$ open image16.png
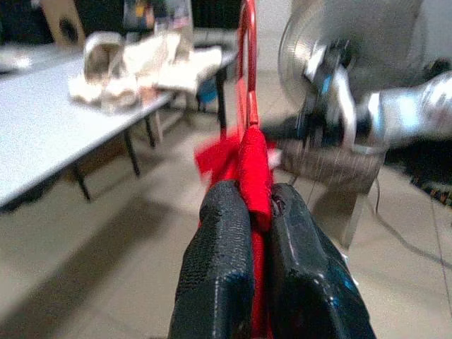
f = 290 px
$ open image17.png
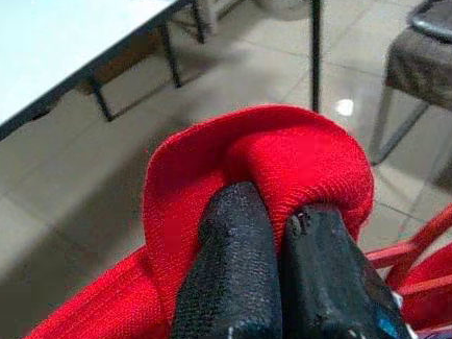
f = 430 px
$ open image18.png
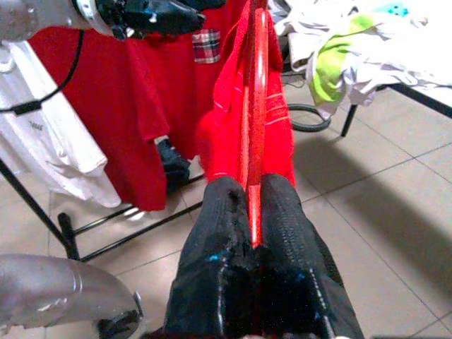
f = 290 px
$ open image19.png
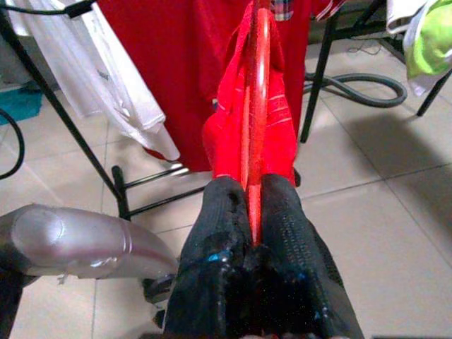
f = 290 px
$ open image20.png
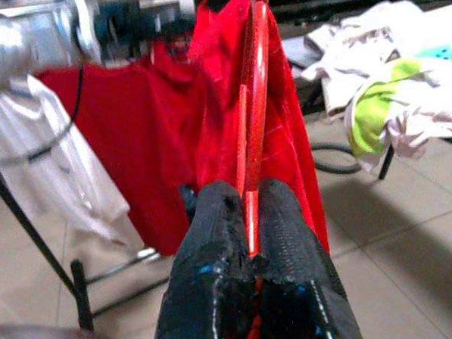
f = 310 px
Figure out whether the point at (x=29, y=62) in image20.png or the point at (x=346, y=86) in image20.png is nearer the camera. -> Between the point at (x=29, y=62) in image20.png and the point at (x=346, y=86) in image20.png, the nearer to the camera turns out to be the point at (x=29, y=62) in image20.png.
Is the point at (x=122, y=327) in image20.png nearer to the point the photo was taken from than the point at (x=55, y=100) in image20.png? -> No.
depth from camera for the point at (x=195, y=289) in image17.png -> The distance from the camera to the point at (x=195, y=289) in image17.png comes out to 6.3 cm.
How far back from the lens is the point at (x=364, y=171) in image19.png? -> From the lens, the point at (x=364, y=171) in image19.png is about 106.0 cm away.
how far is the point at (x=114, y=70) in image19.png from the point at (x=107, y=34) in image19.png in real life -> The point at (x=107, y=34) in image19.png and the point at (x=114, y=70) in image19.png are 7.6 cm apart.
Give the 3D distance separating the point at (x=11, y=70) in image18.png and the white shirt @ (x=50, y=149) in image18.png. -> The Euclidean distance from the point at (x=11, y=70) in image18.png to the white shirt @ (x=50, y=149) in image18.png measures 22.0 cm.
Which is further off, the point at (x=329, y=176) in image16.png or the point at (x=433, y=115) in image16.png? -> Of the point at (x=329, y=176) in image16.png and the point at (x=433, y=115) in image16.png, the more remote from the camera is the point at (x=329, y=176) in image16.png.
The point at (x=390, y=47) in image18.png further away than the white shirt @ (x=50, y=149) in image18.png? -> No.
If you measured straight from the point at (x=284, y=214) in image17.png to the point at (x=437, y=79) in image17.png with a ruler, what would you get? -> The distance from the point at (x=284, y=214) in image17.png to the point at (x=437, y=79) in image17.png is 103.7 cm.
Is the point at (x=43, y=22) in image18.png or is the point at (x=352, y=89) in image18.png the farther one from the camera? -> Of the point at (x=43, y=22) in image18.png and the point at (x=352, y=89) in image18.png, the more distant from the viewpoint is the point at (x=352, y=89) in image18.png.
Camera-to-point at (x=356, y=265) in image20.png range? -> The camera sees the point at (x=356, y=265) in image20.png at a depth of 102.5 cm.
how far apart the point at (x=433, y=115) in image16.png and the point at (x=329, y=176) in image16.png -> The actual distance between the point at (x=433, y=115) in image16.png and the point at (x=329, y=176) in image16.png is close to 76.6 cm.
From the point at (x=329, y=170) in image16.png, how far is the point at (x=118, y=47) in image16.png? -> A straight line from the point at (x=329, y=170) in image16.png to the point at (x=118, y=47) in image16.png would be 81.2 cm long.
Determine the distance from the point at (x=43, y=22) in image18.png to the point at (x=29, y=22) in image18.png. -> The real-world distance between the point at (x=43, y=22) in image18.png and the point at (x=29, y=22) in image18.png is approximately 1.1 cm.
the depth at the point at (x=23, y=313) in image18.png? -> Along the camera's viewing axis, the point at (x=23, y=313) in image18.png is 38.9 cm out.
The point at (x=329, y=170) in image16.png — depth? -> The z-distance from the camera to the point at (x=329, y=170) in image16.png is 105.4 cm.
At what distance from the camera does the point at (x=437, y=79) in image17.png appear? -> The picture puts the point at (x=437, y=79) in image17.png at a depth of 96.5 cm.
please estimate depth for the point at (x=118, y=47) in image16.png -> Along the camera's viewing axis, the point at (x=118, y=47) in image16.png is 81.1 cm out.
